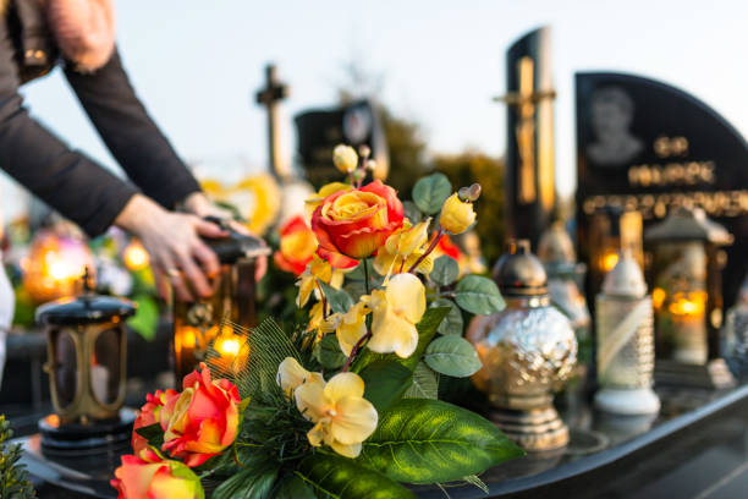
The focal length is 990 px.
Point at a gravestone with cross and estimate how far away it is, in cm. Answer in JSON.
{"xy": [528, 137], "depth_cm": 299.8}
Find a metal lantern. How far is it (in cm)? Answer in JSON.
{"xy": [524, 354], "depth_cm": 131.3}
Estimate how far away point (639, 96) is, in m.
2.752
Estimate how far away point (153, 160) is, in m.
1.504
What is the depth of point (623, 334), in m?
1.454
